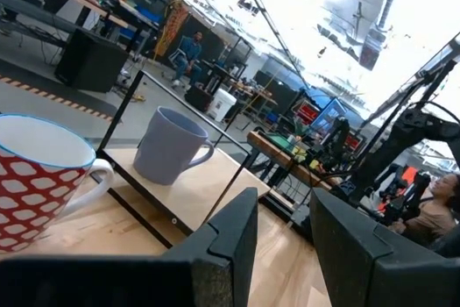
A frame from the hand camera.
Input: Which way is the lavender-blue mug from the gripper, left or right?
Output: Left
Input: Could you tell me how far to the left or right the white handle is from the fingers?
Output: 0.177 meters left
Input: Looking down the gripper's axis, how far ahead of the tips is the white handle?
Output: Approx. 0.172 meters
